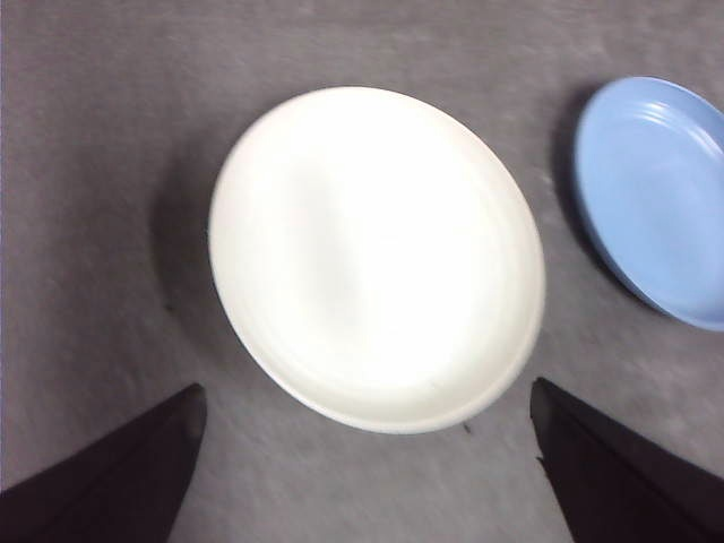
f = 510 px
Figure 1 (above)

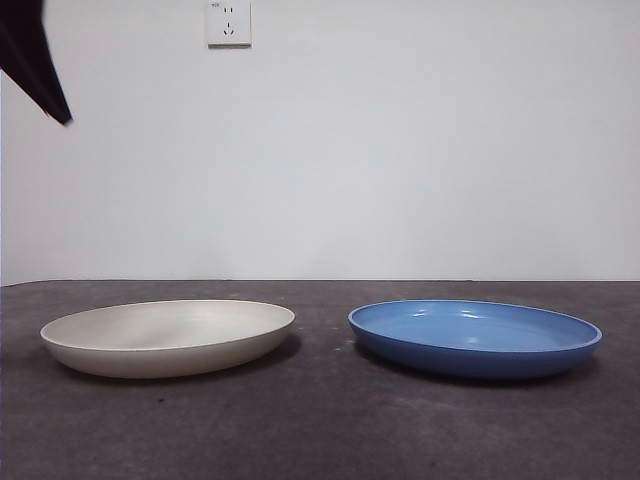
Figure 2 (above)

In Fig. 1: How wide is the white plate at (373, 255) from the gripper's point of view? roughly 20.7 centimeters
